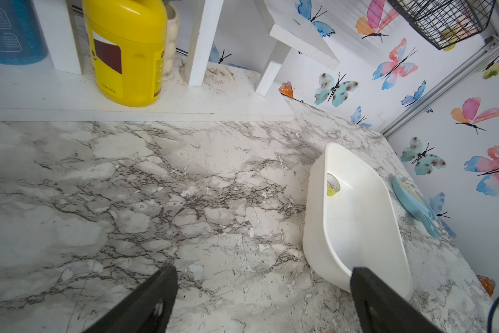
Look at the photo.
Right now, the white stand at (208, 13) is 0.300 m from the gripper tips.
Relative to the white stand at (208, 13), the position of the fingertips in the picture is lower.
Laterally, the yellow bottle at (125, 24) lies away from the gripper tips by 0.130 m to the left.
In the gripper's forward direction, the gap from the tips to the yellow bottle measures 0.152 m.
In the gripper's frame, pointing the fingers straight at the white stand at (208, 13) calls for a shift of 0.074 m to the left and 0.150 m up.
